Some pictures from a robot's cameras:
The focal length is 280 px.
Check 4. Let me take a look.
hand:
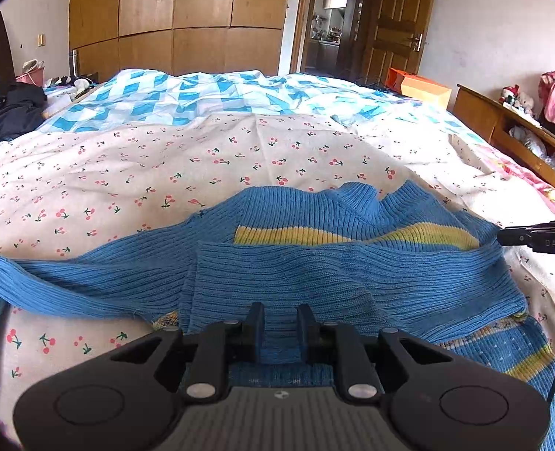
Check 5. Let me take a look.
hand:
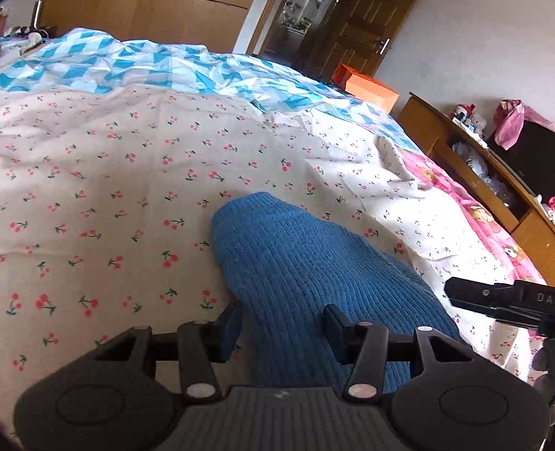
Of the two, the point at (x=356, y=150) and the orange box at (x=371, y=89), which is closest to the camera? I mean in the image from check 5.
point at (x=356, y=150)

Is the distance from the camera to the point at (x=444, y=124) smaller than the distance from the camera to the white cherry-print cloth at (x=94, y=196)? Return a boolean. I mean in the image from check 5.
false

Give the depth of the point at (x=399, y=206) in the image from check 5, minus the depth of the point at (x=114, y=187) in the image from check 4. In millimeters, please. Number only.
112

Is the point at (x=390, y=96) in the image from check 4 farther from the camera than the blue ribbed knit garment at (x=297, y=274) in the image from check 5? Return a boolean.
true

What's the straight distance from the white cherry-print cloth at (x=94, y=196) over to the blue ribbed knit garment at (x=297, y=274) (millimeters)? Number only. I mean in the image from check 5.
207

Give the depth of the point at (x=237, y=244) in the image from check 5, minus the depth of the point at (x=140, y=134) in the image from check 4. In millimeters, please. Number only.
-214

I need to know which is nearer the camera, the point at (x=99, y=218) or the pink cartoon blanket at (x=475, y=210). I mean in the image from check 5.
point at (x=99, y=218)

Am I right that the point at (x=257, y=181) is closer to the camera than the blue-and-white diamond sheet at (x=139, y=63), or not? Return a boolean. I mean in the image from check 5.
true

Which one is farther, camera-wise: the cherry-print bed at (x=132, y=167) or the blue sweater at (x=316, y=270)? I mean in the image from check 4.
cherry-print bed

